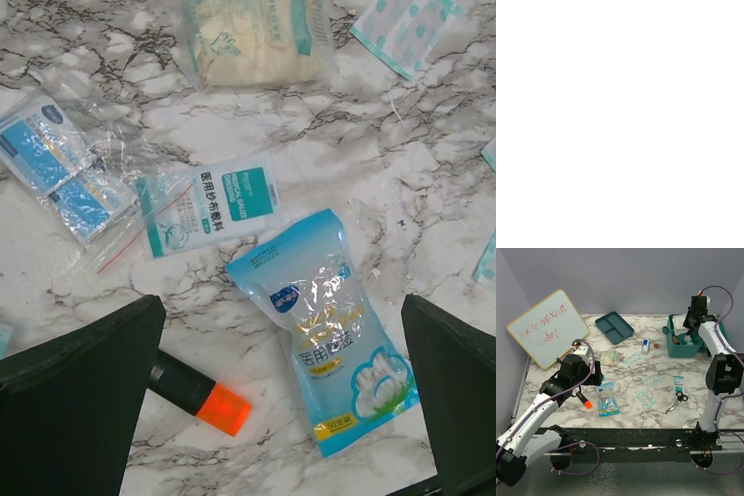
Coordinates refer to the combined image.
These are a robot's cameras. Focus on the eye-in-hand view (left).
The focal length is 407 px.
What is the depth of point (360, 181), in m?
0.33
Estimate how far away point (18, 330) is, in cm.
27.0
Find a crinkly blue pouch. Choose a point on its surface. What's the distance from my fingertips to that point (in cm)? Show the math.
Where the fingertips would meet: at (282, 304), depth ≈ 14.9 cm
Crinkly blue pouch: at (329, 342), depth ≈ 28.7 cm
Ahead = object depth − fingertip depth = 28.7 − 14.9 = 13.8 cm
Right of the fingertips ≈ 2.7 cm
Down from the fingertips ≈ 4.5 cm
Distance = √(ahead² + right² + down²) = √(13.8² + 2.7² + 4.5²) = 14.8 cm
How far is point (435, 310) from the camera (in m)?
0.12
